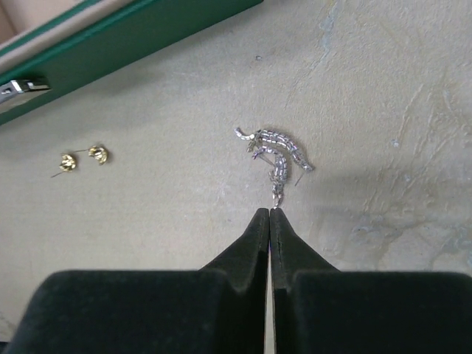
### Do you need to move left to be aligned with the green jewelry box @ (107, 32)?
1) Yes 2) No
1) Yes

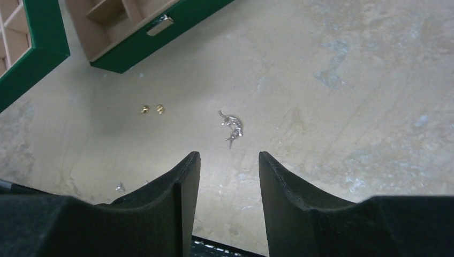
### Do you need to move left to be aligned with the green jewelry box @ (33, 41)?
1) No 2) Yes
2) Yes

